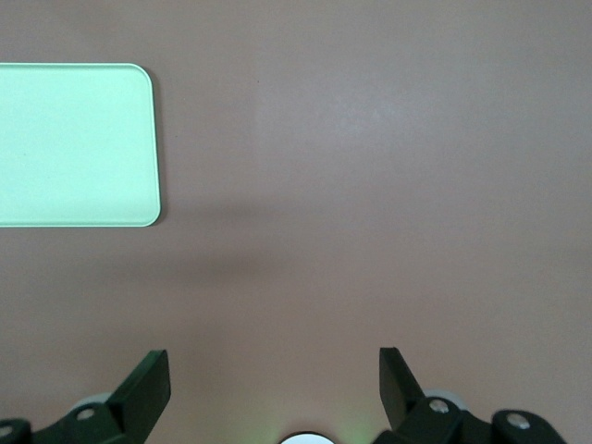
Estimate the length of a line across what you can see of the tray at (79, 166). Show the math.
Real size ≈ 26.8 cm
Edge pixels: (80, 64), (80, 226)
Size in pixels = 226 - 64 = 162 px
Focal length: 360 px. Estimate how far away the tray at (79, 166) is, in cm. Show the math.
Distance = focal length * real size / size in pixels = 360 * 26.8 / 162 = 59.6 cm
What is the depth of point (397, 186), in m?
0.61
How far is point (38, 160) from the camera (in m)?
0.60
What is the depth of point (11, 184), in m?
0.60
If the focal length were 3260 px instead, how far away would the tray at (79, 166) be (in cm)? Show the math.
Distance = focal length * real size / size in pixels = 3260 * 26.8 / 162 = 539.3 cm
